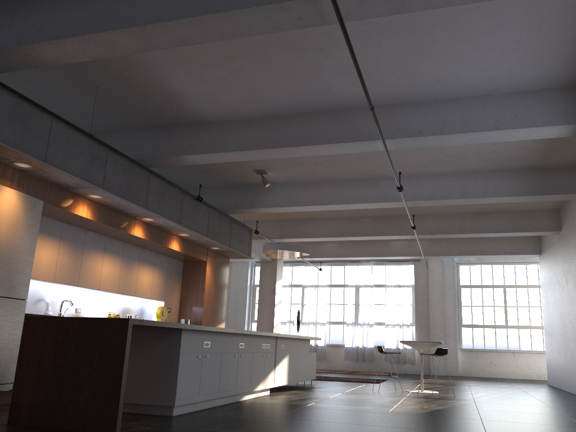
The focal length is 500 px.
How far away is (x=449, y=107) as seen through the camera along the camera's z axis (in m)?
6.45

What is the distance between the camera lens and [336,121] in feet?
22.5

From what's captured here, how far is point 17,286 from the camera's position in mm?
5843

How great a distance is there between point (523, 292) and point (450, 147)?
408 inches

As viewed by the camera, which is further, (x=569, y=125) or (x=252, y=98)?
(x=252, y=98)

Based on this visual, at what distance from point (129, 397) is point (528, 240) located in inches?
467

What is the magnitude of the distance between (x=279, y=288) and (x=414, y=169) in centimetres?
800

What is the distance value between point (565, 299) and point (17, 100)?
35.4ft

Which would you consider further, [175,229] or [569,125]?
[175,229]

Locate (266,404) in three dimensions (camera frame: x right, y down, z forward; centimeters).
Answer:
(-57, 238, 670)

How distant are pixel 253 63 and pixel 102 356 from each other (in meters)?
3.57

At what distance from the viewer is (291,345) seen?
29.6 ft

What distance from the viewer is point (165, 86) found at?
643 centimetres

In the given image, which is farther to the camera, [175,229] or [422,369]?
[422,369]

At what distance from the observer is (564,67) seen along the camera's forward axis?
18.7 ft

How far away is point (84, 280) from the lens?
774 centimetres

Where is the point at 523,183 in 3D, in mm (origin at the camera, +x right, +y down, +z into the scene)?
(3791, -773, 8795)

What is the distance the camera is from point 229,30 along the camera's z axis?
14.5ft

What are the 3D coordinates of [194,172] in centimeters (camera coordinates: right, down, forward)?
(-223, -105, 966)

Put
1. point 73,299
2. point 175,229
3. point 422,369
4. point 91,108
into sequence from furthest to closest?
point 422,369 → point 175,229 → point 73,299 → point 91,108

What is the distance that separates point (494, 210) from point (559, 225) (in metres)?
1.42

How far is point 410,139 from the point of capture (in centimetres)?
655

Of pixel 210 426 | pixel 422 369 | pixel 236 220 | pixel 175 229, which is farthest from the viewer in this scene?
pixel 236 220
